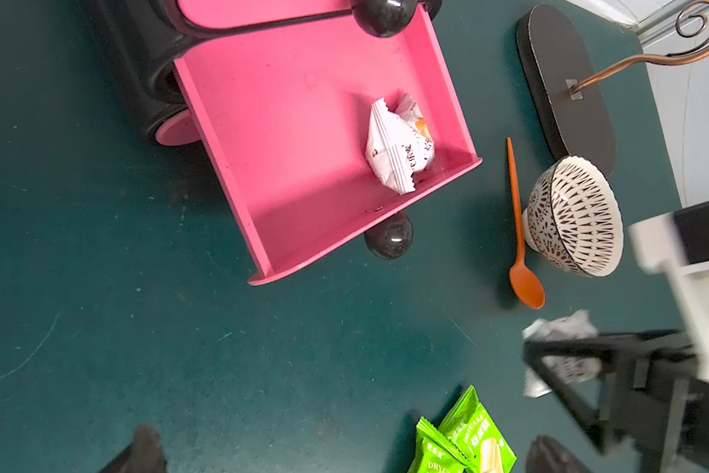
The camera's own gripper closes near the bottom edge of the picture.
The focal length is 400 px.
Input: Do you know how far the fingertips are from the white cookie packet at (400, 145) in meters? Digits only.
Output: 0.165
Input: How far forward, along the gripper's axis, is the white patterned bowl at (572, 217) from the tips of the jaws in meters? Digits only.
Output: 0.329
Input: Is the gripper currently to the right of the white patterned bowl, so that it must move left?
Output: no
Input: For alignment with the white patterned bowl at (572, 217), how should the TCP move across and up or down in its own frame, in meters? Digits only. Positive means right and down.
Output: (0.239, 0.094)
